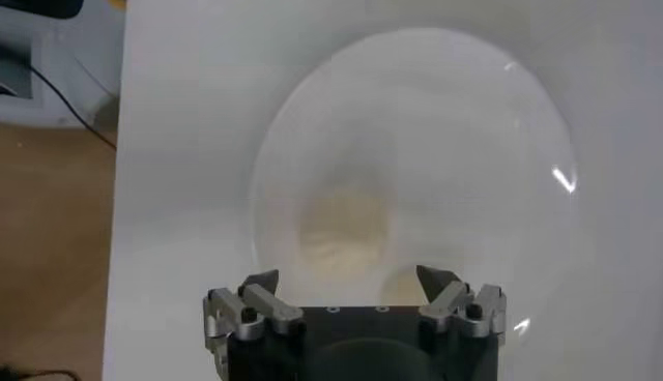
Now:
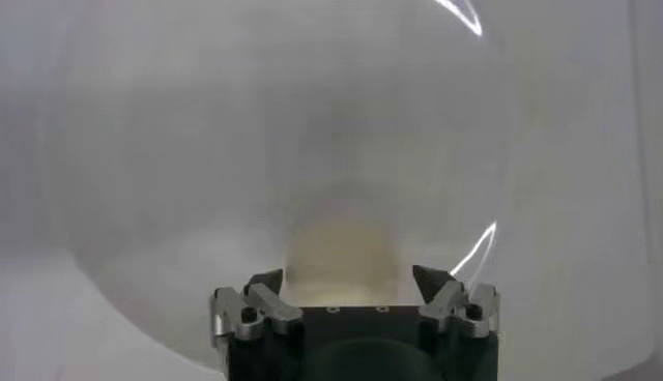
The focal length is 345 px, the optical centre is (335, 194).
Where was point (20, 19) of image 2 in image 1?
[254, 84]
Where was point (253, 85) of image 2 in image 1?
[393, 161]
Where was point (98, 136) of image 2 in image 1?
[283, 175]
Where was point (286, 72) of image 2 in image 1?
[418, 157]
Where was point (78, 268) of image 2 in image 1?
[240, 263]
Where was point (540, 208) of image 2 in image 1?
[575, 299]
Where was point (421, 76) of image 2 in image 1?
[512, 179]
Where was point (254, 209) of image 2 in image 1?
[369, 251]
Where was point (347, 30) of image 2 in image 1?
[468, 135]
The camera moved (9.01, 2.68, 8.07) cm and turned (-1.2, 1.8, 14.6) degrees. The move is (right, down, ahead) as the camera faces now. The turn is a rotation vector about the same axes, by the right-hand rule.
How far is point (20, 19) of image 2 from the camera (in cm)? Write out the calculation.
In image 1: (254, 84)
Lens distortion: small
With the camera's turn undone = (254, 84) rotated by (1.2, -1.8, -14.6) degrees = (216, 101)
Disparity in x = 216 - 20 = 196 px
Pixels from centre = 216 - 335 = -119 px
Depth = (focal length * move right - pixels from centre * move ahead) / disparity = (345 * 9.01 - (-119) * 8.07) / 196 = (3108.45 - (-960.33)) / 196 = 4068.78 / 196 = 20.8 cm
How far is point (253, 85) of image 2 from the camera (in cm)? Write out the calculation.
In image 1: (393, 161)
Lens distortion: small
With the camera's turn undone = (393, 161) rotated by (1.2, -1.8, -14.6) degrees = (371, 142)
Disparity in x = 371 - 253 = 118 px
Pixels from centre = 371 - 335 = 36 px
Depth = (focal length * move right - pixels from centre * move ahead) / disparity = (345 * 9.01 - 36 * 8.07) / 118 = (3108.45 - 290.52) / 118 = 2817.93 / 118 = 23.9 cm
